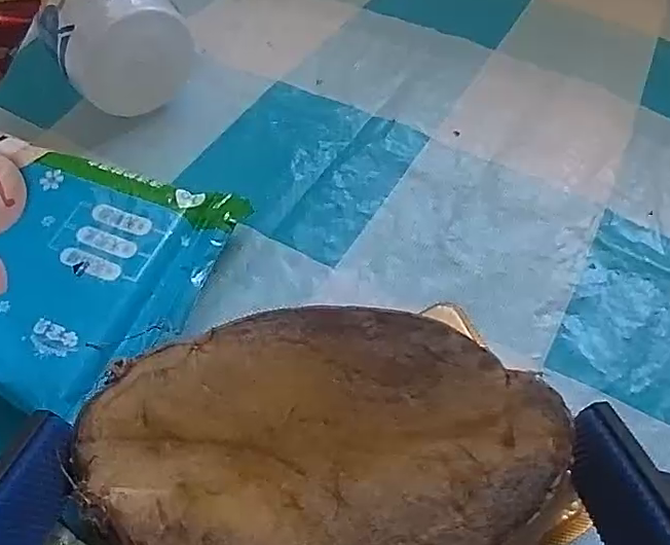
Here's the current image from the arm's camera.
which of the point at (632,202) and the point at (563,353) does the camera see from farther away the point at (632,202)
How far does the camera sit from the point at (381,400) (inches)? 4.2 in
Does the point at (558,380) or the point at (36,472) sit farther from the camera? the point at (558,380)
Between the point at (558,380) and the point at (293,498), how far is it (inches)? 2.8 in
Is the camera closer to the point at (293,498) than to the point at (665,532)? no
